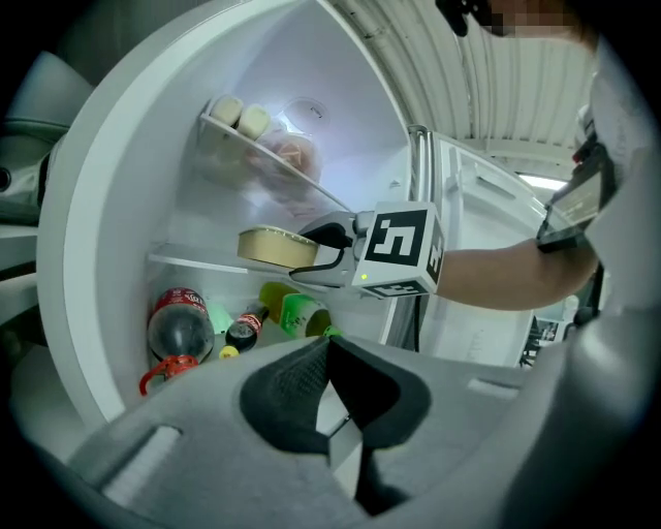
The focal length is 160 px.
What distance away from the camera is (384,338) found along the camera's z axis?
0.348 m

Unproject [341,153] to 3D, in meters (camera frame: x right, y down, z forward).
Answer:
(0.036, -0.359, 0.452)

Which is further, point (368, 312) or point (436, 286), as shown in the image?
point (368, 312)

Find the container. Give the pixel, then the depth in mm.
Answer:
(276,245), 202 mm

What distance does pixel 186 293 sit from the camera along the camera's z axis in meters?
0.212

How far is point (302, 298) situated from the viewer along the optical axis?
1.319ft

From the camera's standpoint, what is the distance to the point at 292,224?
23.29 inches

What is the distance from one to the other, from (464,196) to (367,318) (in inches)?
15.19

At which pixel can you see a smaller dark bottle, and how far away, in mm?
(245, 332), 258 mm

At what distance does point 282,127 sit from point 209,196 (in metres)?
0.279

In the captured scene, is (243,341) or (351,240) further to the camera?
(243,341)

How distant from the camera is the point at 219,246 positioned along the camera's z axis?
0.415m

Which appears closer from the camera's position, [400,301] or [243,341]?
[243,341]

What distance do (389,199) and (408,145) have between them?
0.607 ft

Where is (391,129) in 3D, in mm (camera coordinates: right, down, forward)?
(163, -352, 323)

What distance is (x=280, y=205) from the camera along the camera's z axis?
1.697 ft

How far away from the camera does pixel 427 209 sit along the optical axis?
115mm

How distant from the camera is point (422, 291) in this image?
0.454 ft

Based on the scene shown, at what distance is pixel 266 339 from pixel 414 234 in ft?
1.234
